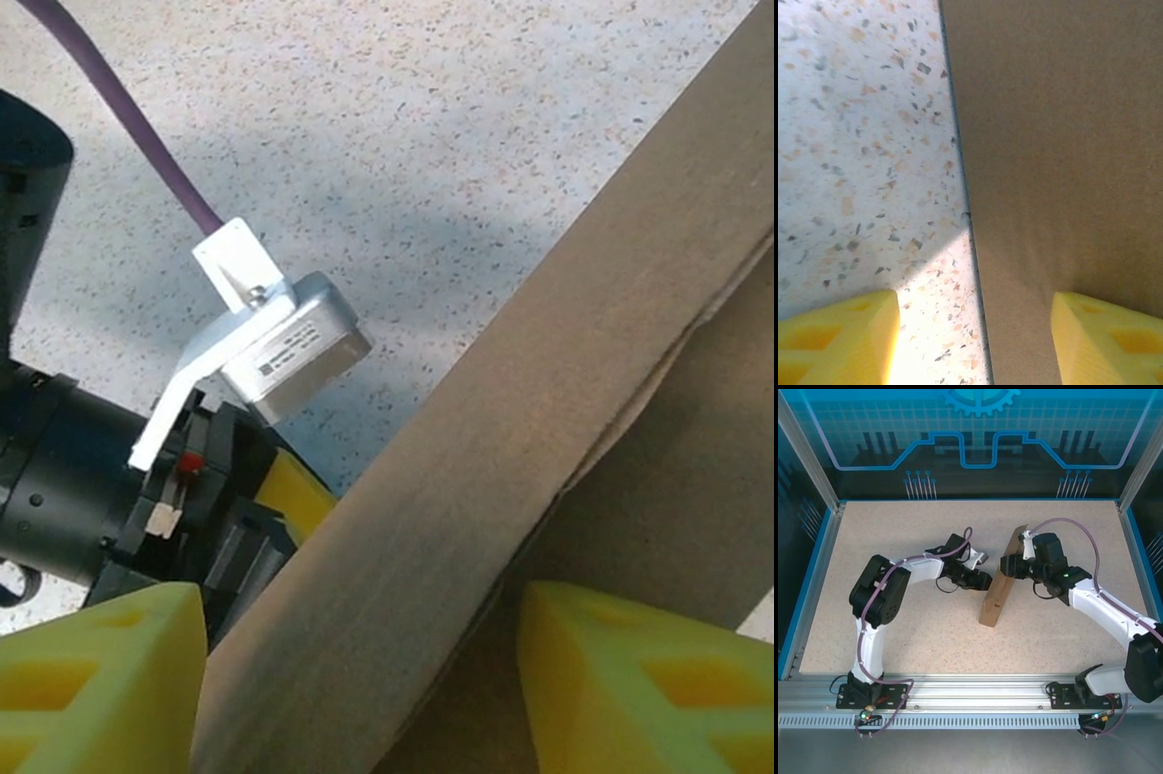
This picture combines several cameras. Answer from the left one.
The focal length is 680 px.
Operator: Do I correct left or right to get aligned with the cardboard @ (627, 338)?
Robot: right
